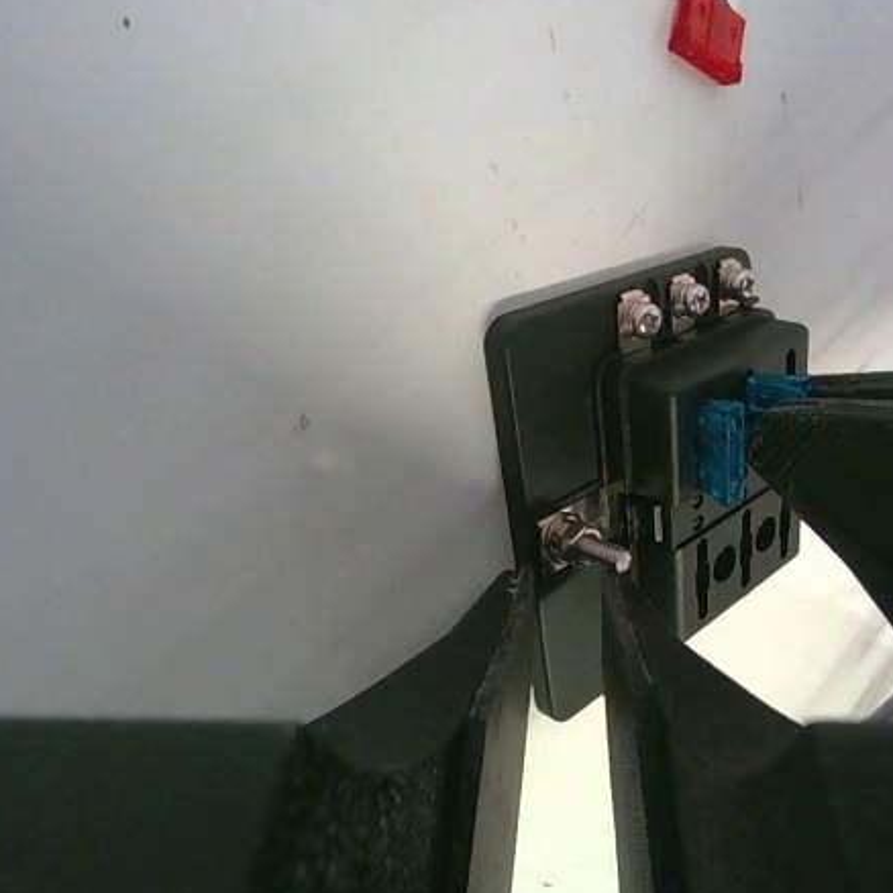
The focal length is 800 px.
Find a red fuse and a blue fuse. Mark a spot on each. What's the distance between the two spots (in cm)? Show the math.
Red fuse: pixel (710, 25), depth: about 14.7 cm
Blue fuse: pixel (722, 418), depth: about 14.4 cm
Gap across the image: about 7.3 cm
Depth gap = 14.7 - 14.4 = 0.3 cm
Distance = sqrt(gap across the image^2 + depth gap^2) = sqrt(7.3^2 + 0.3^2) = 7.3 cm
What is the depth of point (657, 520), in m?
0.152
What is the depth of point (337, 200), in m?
0.110
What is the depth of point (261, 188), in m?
0.102
